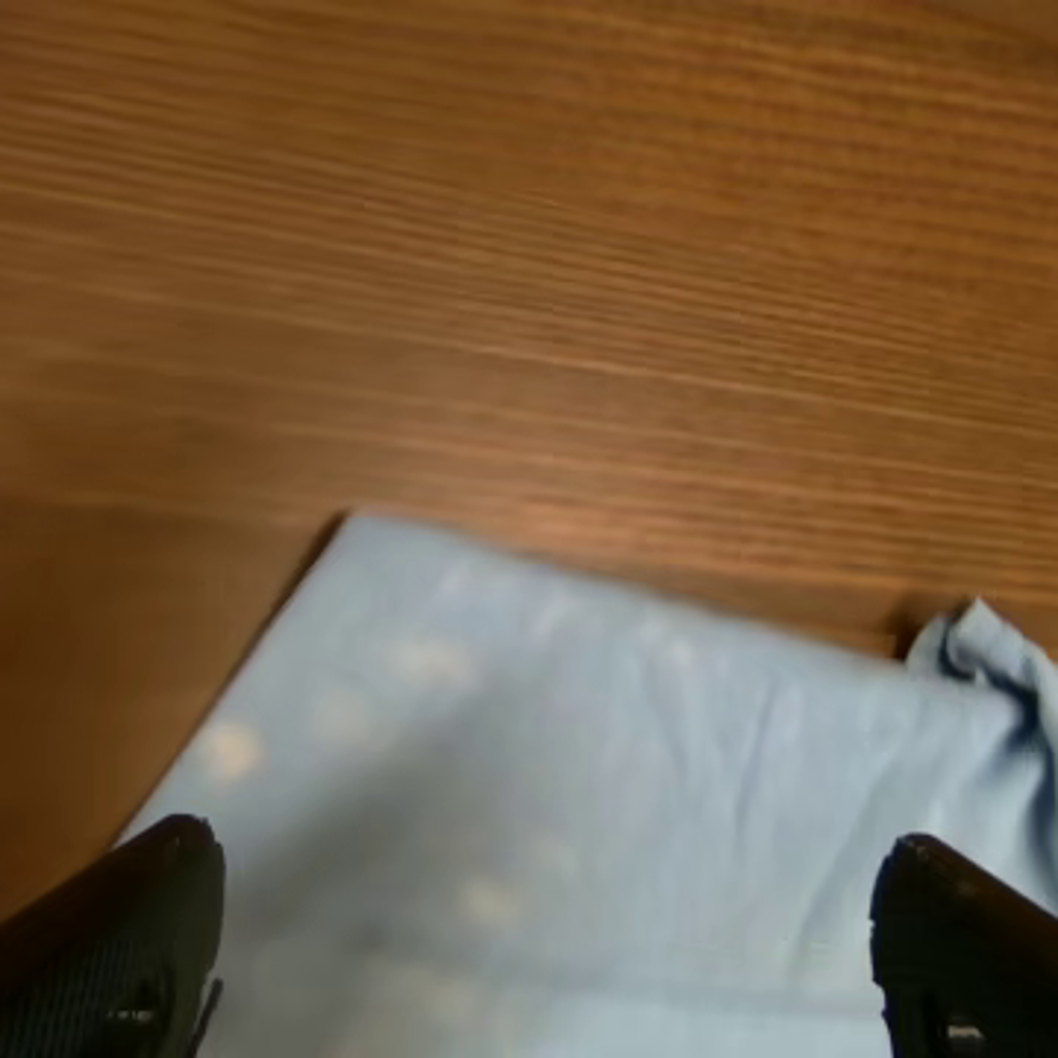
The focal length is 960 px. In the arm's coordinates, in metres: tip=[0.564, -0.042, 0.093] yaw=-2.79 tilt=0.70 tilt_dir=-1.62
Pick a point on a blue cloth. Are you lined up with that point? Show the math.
Blue cloth: pixel (556, 789)
Spot straight below the gripper: (390, 784)
Gap right in the picture ≈ 0.034 m
Gap up in the picture ≈ -0.002 m
Picture right, in the arm's axes = (cos(yaw), sin(yaw)) = (cos(-2.79), sin(-2.79)) = (-0.939, -0.344)
Picture up, in the arm's axes = (-sin(yaw), cos(yaw)) = (0.344, -0.939)
Move = gap right * picture right + gap up * picture up = 0.034 * (-0.939, -0.344) + (-0.002) * (0.344, -0.939) = (-0.033, -0.010) m
Target = tip + move = (0.564, -0.042) + (-0.033, -0.010) = (0.531, -0.052) m
Length of the move = sqrt((-0.033)^2 + (-0.010)^2) = 0.034 m
Lined up (within 0.02 m)? 0.034 >= 0.02, so no
